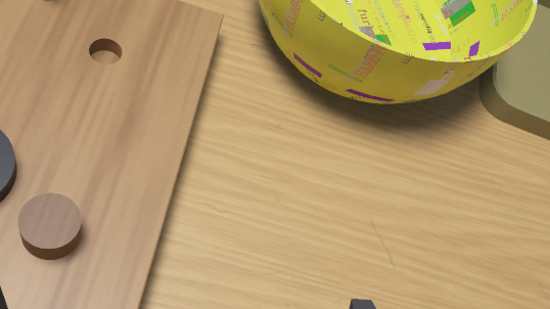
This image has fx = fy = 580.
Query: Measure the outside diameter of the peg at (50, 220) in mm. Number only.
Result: 18
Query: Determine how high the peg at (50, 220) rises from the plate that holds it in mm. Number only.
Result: 10
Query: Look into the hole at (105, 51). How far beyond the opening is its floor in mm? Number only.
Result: 7
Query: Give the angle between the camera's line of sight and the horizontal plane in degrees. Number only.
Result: 55
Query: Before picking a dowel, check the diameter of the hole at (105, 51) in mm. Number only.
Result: 12
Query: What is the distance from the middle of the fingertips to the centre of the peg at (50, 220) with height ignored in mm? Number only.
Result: 50
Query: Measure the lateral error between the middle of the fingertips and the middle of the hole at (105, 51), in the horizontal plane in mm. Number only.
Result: 113
